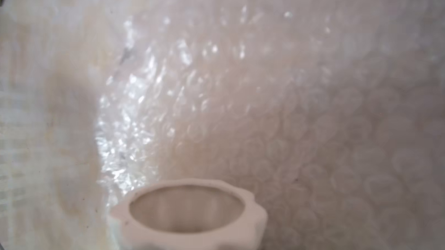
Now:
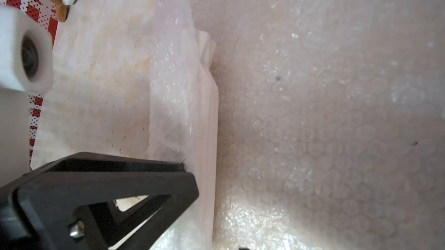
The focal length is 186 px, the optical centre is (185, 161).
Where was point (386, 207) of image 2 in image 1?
out of view
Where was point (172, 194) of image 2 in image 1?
moved
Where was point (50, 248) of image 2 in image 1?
out of view
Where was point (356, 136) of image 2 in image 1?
out of view
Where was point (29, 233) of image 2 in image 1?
moved
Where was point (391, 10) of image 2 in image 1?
out of view
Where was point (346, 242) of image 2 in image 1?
out of view
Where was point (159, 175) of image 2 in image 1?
moved
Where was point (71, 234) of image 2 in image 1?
out of view
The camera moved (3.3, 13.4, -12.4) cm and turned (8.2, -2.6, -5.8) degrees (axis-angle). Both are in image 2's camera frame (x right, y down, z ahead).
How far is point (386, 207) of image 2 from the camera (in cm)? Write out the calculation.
Match in image 1: out of view, so can't triangulate
Depth by eye: about 12.1 cm
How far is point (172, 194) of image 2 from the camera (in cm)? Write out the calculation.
Match in image 1: it moved, so can't triangulate
Depth by eye: about 11.4 cm
